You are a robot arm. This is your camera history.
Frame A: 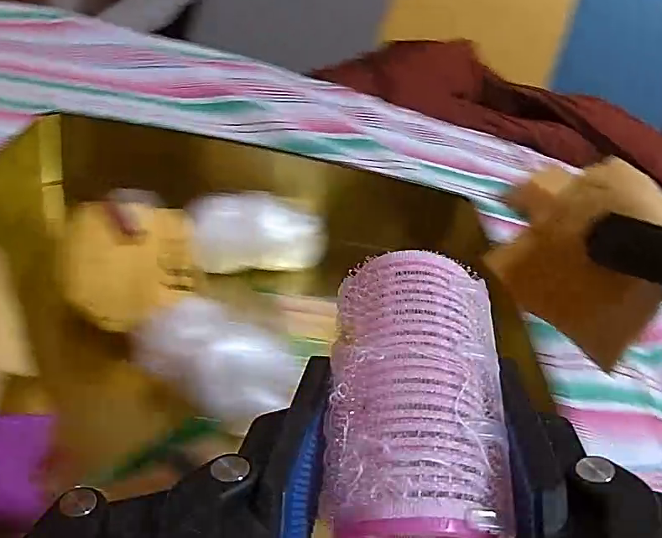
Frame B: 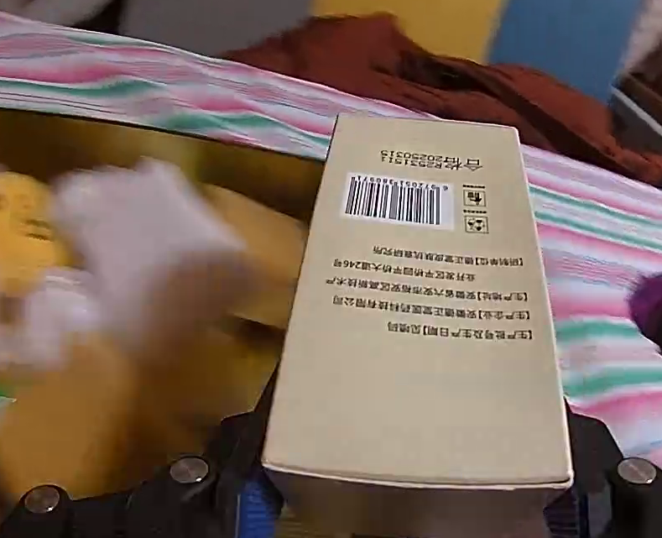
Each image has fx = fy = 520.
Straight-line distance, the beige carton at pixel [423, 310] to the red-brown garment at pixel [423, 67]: 0.646 m.
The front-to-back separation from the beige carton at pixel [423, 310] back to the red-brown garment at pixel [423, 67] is 0.572 m.
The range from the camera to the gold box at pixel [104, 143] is 0.270 m.
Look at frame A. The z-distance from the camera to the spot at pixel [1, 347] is 0.167 m.
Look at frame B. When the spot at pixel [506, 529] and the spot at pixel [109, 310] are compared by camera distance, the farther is the spot at pixel [109, 310].
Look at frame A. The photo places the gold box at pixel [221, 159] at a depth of 0.288 m.
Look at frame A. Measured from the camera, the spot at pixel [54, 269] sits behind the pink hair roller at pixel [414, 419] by 0.153 m.
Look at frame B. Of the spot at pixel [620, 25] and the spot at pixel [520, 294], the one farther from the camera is the spot at pixel [620, 25].
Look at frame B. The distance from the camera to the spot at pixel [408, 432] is 0.072 m.
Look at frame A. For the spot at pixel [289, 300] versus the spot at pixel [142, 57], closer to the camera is the spot at pixel [289, 300].
